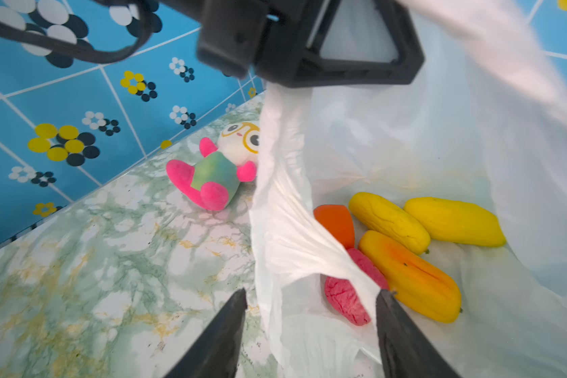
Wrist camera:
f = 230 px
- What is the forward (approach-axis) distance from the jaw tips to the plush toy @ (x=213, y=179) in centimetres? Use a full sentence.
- For the fingertips to be even with the plush toy @ (x=213, y=179), the arm must advance 26.5 cm.
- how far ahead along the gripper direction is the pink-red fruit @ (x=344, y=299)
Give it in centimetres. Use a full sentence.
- In the pointing direction, the distance still to close between the jaws and the pink-red fruit @ (x=344, y=299) is 9.8 cm.
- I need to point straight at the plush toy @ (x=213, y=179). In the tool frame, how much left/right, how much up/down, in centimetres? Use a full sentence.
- The sideways and vertical offset from the gripper's axis to the plush toy @ (x=213, y=179) is 15.4 cm left and 8.9 cm down.
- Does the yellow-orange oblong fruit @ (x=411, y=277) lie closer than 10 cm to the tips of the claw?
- no
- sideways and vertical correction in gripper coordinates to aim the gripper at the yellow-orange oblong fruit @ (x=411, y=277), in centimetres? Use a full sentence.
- The alignment correction needed for the yellow-orange oblong fruit @ (x=411, y=277) in the tool frame is 11.8 cm right and 12.9 cm down.
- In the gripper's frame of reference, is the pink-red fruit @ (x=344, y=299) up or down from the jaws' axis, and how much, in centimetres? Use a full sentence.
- The up/down move of the end effector in its own frame that lines it up with the pink-red fruit @ (x=344, y=299) is 13.7 cm down.
